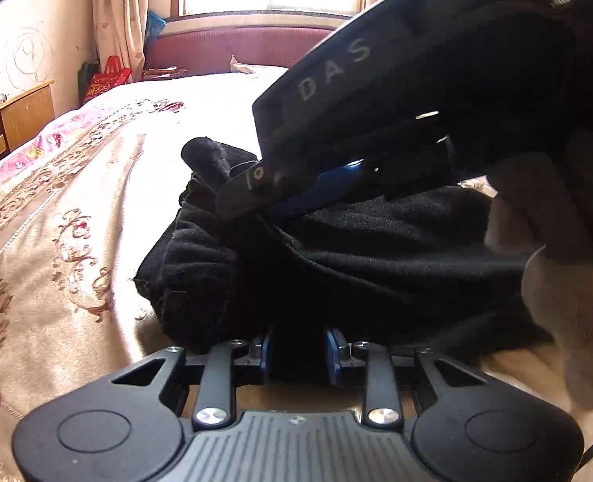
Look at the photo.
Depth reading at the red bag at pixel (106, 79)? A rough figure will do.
about 152 centimeters
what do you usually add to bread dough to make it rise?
yeast
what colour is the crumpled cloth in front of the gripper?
black
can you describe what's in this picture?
a black gripper is held over a bed with a shiny embroidered cover, with some crumpled fabric right in front of its jaws and a window at the far end of the room.
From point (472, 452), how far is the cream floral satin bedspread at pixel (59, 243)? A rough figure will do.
about 34 centimeters
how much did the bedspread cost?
i can't tell its price from the photo.
